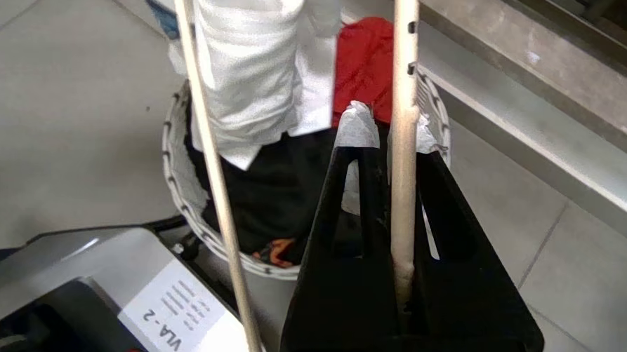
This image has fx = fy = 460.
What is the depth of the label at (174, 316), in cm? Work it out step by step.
True size ≈ 10.1 cm
Opposite edges: (144, 287), (200, 342)
Size in pixels = √((200 − 144)² + (342 − 287)²) = 78 px
Distance = focal length × true size ÷ size in pixels = 460 × 10.1 ÷ 78 = 59.6 cm
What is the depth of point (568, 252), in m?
0.877
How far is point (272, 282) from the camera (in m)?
0.808
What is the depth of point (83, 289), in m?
0.582
